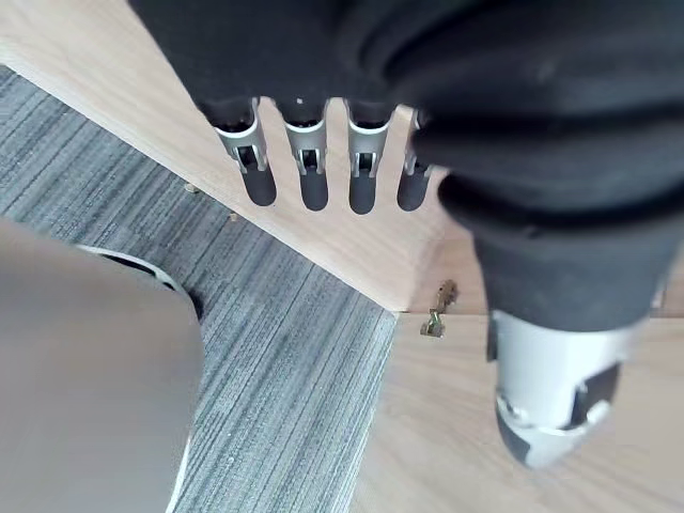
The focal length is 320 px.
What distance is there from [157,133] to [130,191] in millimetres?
107

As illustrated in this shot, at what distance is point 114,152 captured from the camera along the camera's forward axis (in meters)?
0.527

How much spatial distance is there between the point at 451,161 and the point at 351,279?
58.4 cm

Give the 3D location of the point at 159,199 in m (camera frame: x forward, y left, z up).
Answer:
(0.545, 0.321, 0.111)

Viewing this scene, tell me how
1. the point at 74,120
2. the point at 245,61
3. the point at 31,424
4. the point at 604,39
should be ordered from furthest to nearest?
1. the point at 74,120
2. the point at 31,424
3. the point at 245,61
4. the point at 604,39

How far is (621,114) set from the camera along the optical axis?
3.4 centimetres

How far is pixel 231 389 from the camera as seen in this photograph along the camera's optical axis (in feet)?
1.822

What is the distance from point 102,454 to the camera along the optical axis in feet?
0.439

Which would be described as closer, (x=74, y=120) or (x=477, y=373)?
(x=477, y=373)

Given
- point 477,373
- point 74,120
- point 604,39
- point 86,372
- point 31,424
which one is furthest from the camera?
point 74,120

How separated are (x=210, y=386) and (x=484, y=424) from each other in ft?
1.390

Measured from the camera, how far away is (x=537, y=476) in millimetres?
319

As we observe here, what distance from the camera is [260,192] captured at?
151 millimetres

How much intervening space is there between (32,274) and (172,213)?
46.2 centimetres

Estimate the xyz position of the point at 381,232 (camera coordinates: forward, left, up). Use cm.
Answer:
(62.5, -5.7, 6.5)

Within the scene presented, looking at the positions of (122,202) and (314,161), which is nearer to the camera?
(314,161)

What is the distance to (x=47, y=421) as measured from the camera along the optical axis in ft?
0.388

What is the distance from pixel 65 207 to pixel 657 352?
74.3 cm

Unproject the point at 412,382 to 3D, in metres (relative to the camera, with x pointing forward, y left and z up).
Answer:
(0.540, -0.100, -0.193)

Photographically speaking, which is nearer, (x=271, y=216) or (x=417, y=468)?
(x=417, y=468)

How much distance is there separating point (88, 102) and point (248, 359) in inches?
18.35

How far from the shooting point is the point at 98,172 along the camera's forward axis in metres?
0.515

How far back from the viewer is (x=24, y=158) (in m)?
0.478
